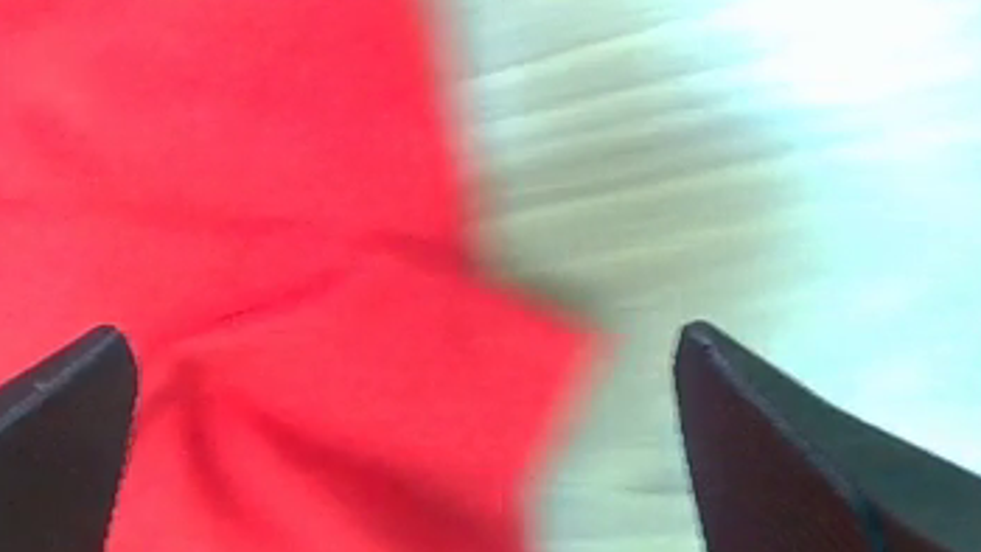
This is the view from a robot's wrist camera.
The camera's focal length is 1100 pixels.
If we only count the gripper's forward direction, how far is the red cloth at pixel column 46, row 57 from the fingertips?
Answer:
9.8 cm
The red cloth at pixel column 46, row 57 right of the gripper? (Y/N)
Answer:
N
